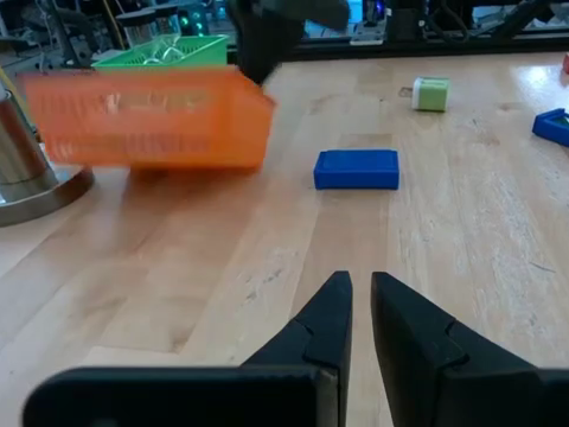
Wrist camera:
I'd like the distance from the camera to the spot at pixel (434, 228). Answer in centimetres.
23.2 cm.
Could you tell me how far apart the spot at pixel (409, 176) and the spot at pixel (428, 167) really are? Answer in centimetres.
2.0 cm.
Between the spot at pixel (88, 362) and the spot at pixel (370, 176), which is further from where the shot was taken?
The spot at pixel (370, 176).
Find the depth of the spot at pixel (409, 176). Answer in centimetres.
28.7 cm.
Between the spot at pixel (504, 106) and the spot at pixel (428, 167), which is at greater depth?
The spot at pixel (504, 106).
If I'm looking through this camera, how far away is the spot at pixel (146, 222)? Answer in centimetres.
28.1 cm.
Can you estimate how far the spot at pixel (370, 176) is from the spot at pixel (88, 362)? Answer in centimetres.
19.9 cm.
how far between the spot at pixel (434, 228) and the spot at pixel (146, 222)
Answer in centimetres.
19.6 cm.
